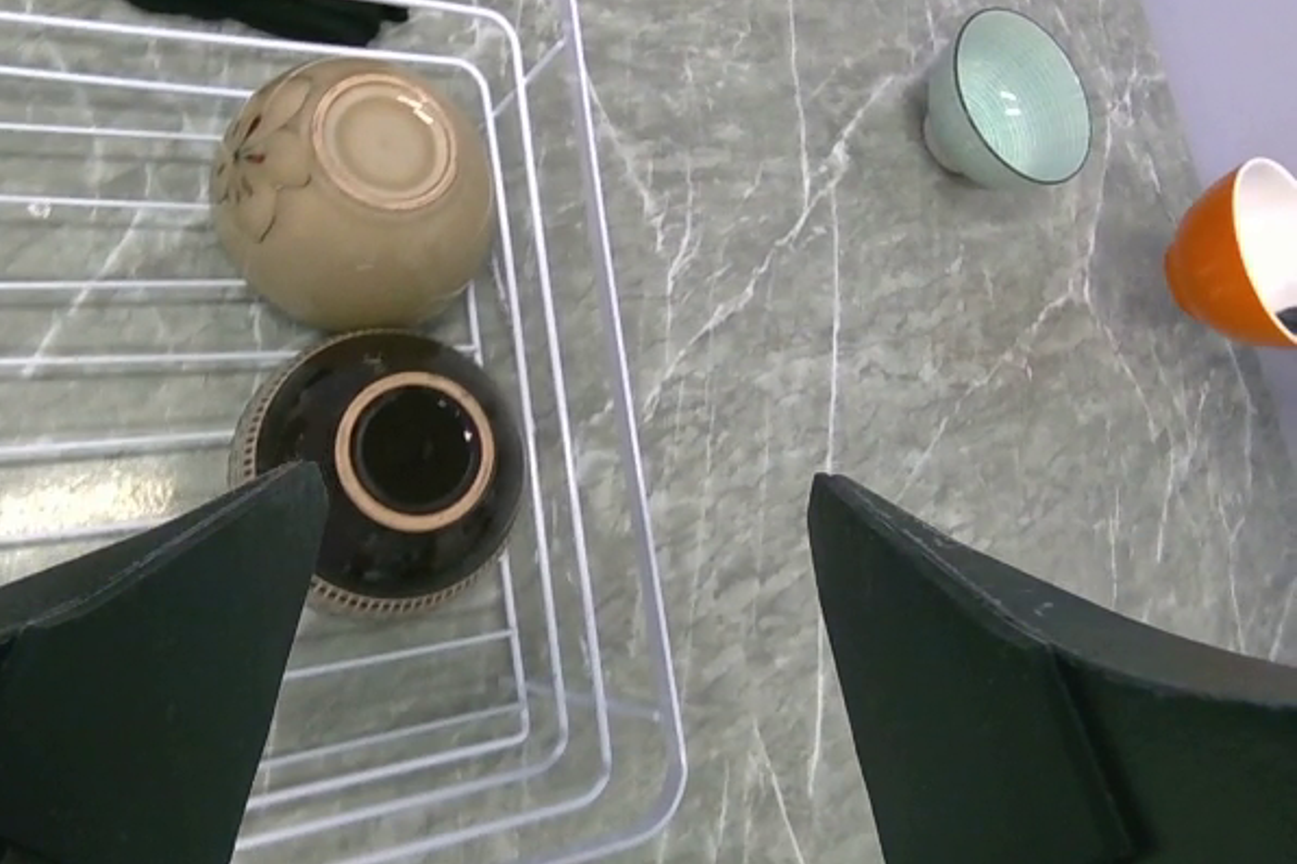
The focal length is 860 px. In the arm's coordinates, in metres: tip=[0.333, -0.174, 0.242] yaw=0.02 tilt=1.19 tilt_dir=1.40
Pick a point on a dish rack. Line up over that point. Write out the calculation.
Dish rack: at (466, 749)
Spot straight below the gripper: (390, 546)
Gap right in the image ≈ 0.054 m
Gap up in the image ≈ -0.075 m
Image right, in the arm's axes = (cos(yaw), sin(yaw)) = (cos(0.02), sin(0.02)) = (1.000, 0.020)
Image up, in the arm's axes = (-sin(yaw), cos(yaw)) = (-0.020, 1.000)
Move = gap right · image right + gap up · image up = 0.054 · (1.000, 0.020) + (-0.075) · (-0.020, 1.000) = (0.056, -0.074) m
Target = tip + move = (0.333, -0.174) + (0.056, -0.074) = (0.389, -0.248) m
Length of the move = √(0.056² + (-0.074)²) = 0.093 m
Already lined up (within 0.02 m)? 0.093 ≥ 0.02, so no
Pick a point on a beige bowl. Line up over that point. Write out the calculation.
Beige bowl: at (351, 175)
Spot straight below the gripper: (390, 546)
Gap right in the image ≈ -0.024 m
Gap up in the image ≈ 0.127 m
Image right, in the arm's axes = (cos(yaw), sin(yaw)) = (cos(0.02), sin(0.02)) = (1.000, 0.020)
Image up, in the arm's axes = (-sin(yaw), cos(yaw)) = (-0.020, 1.000)
Move = gap right · image right + gap up · image up = -0.024 · (1.000, 0.020) + 0.127 · (-0.020, 1.000) = (-0.027, 0.127) m
Target = tip + move = (0.333, -0.174) + (-0.027, 0.127) = (0.306, -0.047) m
Length of the move = √((-0.027)² + 0.127²) = 0.130 m
Already lined up (within 0.02 m)? 0.130 ≥ 0.02, so no
